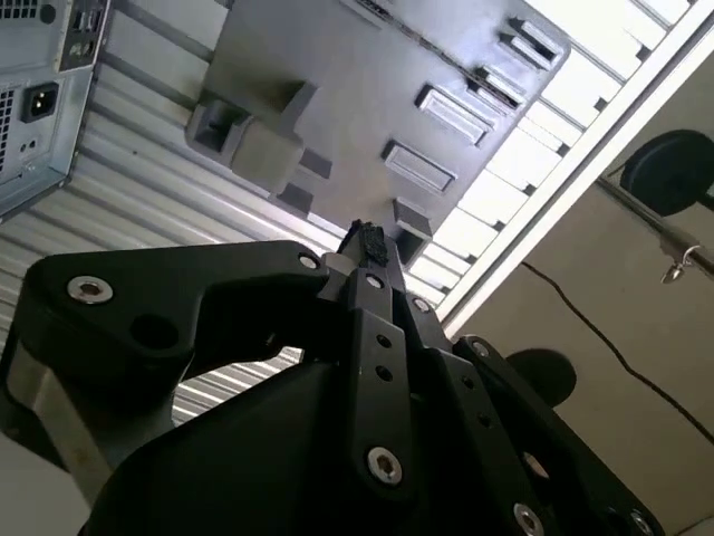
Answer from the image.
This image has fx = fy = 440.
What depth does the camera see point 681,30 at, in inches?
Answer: About 11.9 in
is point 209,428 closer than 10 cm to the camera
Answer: Yes
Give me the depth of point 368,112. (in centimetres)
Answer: About 32.8 cm
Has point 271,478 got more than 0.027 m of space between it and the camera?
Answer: Yes
